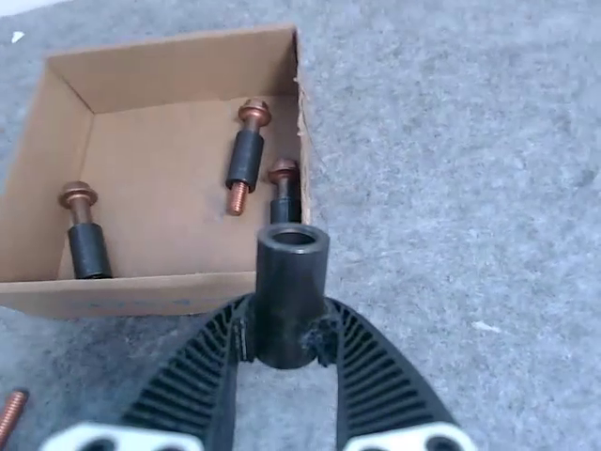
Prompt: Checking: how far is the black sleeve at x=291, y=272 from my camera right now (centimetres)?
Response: 10.4 centimeters.

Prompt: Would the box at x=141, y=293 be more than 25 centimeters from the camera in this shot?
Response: nope

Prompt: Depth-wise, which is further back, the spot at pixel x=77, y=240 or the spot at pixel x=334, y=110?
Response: The spot at pixel x=334, y=110 is further.

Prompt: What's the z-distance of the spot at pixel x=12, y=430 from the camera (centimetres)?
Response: Its depth is about 21.4 centimeters.

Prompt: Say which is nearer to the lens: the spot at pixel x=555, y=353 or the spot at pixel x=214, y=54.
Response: the spot at pixel x=555, y=353

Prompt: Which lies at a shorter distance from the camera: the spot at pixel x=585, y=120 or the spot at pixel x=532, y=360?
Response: The spot at pixel x=532, y=360 is closer.

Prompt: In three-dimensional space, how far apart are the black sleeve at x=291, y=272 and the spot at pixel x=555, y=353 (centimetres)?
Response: Looks like 16.2 centimeters.

